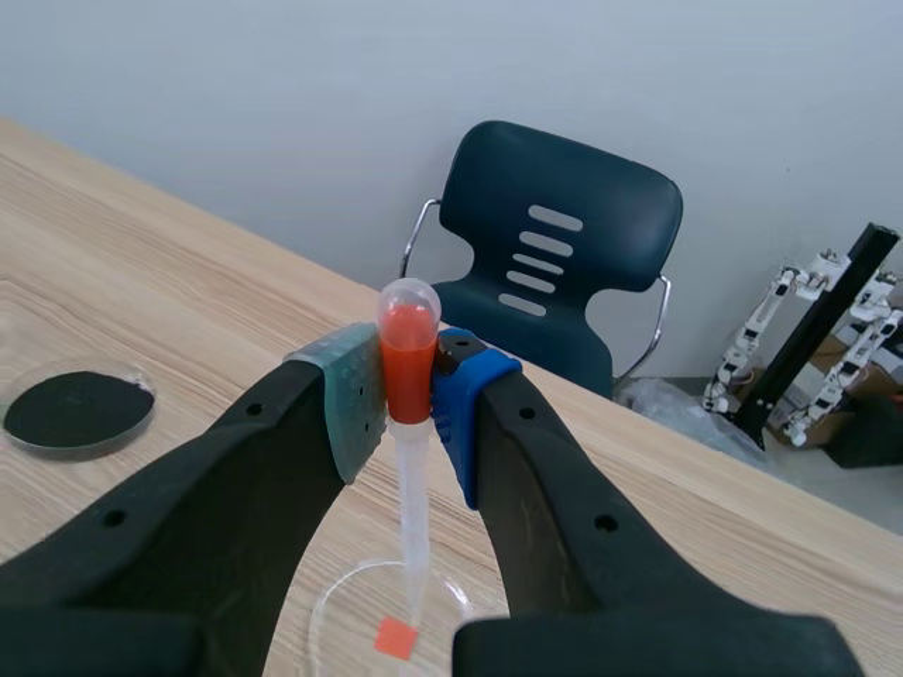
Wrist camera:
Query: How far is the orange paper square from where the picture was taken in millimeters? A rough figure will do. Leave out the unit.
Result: 300
